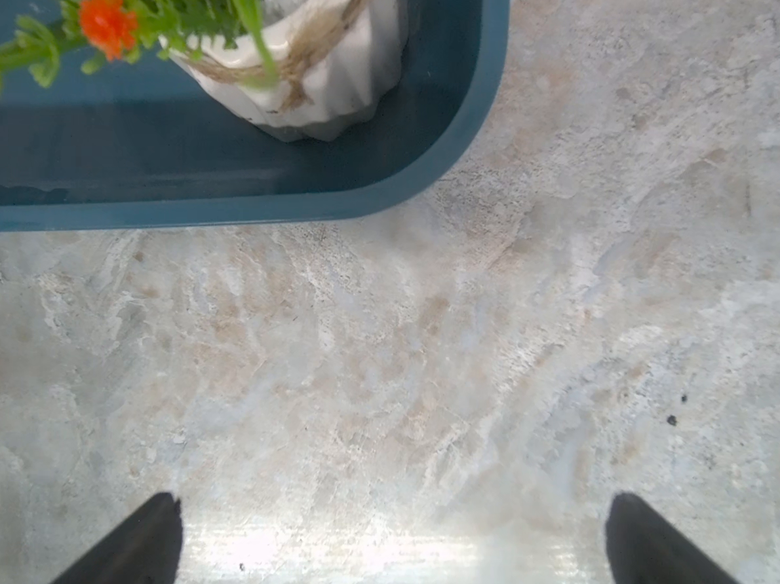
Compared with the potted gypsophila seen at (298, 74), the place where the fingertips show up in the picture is lower.
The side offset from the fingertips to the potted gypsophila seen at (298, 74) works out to 3.4 cm left.
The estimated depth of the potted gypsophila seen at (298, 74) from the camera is 13.8 cm.
